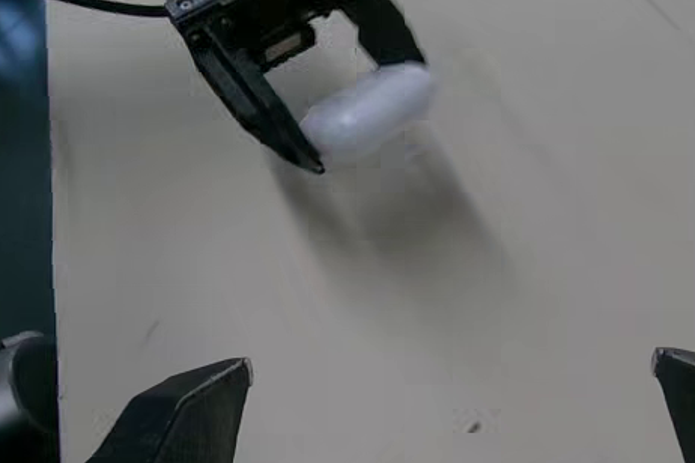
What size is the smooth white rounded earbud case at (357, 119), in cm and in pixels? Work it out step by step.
Physical size ~ 5.6 cm
Endpoints: (315, 145), (431, 76)
Size in pixels = sqrt((431 - 315)**2 + (145 - 76)**2) = 135 px
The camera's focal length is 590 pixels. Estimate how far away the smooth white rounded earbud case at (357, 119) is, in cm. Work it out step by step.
Distance from the camera = focal length * physical size / size in pixels = 590 * 5.6 / 135 = 24.5 cm
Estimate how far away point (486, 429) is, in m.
0.24
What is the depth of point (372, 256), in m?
0.30
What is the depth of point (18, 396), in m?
0.35
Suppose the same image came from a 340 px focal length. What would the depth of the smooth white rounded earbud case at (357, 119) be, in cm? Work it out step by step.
Distance from the camera = focal length * physical size / size in pixels = 340 * 5.6 / 135 = 14.1 cm
